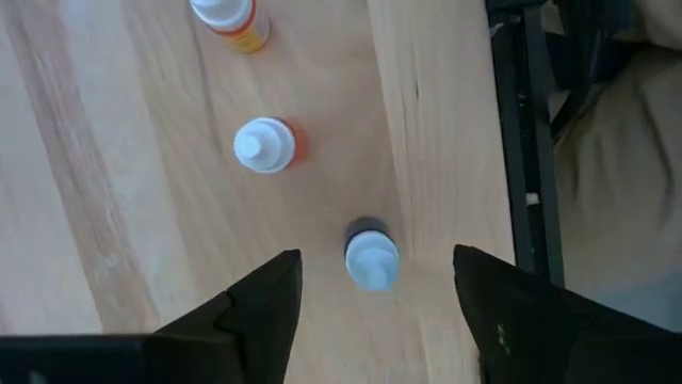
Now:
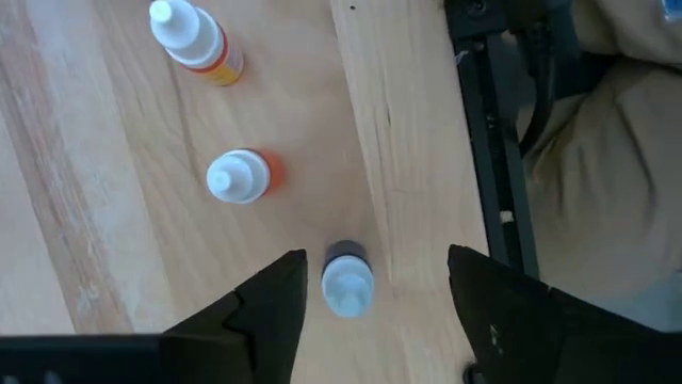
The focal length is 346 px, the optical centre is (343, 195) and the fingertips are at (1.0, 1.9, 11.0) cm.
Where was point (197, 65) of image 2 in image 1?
[223, 27]
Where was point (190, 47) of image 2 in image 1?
[216, 6]
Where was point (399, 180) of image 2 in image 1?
[424, 157]
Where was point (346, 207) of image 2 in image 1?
[369, 183]
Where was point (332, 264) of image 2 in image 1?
[356, 239]
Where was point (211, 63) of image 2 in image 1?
[238, 26]
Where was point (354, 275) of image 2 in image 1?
[378, 249]
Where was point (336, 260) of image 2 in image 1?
[360, 235]
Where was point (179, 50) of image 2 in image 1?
[205, 8]
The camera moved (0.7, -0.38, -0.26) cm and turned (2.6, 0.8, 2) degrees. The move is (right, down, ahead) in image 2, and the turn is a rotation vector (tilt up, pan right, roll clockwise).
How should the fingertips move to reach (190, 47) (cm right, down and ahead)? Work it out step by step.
Match in image 1: (216, 6)
Lens distortion: small
Corrected for the turn = (216, 6) rotated by (-2.6, -0.8, -2) degrees = (207, 29)
Parallax in y = 29 − 47 = -18 px
Pixels from centre = 29 − 195 = -166 px
Depth = (focal length × move down − pixels from centre × move ahead) / parallax = (346 × (-0.38) − (-166) × (-0.26)) / (-18) = (-131.48 − 43.16) / (-18) = -174.64 / (-18) = 9.7 cm
Right of the camera = (x − centre x) × depth / focal length = (190 − 343) × 9.7 / 346 = -4.3 cm
Down from the camera = (y − centre y) × depth / focal length = (47 − 195) × 9.7 / 346 = -4.1 cm
Offset = (right, down, depth) − fingertips = (-4.3, -4.1, 9.7) − (1.0, 1.9, 11.0) = (-5.3, -6.0, -1.3) cm
If I closed now, would that point be between the fingertips? no
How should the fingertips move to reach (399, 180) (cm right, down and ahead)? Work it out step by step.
Match in image 1: (424, 157)
Lens distortion: small
Corrected for the turn = (424, 157) rotated by (-2.6, -0.8, -2) degrees = (418, 170)
Parallax in x = 418 − 399 = 19 px
Pixels from centre = 418 − 343 = 75 px
Depth = (focal length × move right − pixels from centre × move ahead) / parallax = (346 × 0.7 − 75 × (-0.26)) / 19 = (242.2 − (-19.5)) / 19 = 261.7 / 19 = 13.8 cm
Right of the camera = (x − centre x) × depth / focal length = (399 − 343) × 13.8 / 346 = 2.2 cm
Down from the camera = (y − centre y) × depth / focal length = (180 − 195) × 13.8 / 346 = -0.6 cm
Offset = (right, down, depth) − fingertips = (2.2, -0.6, 13.8) − (1.0, 1.9, 11.0) = (1.2, -2.5, 2.8) cm
If I closed now, would that point be between the fingertips? no
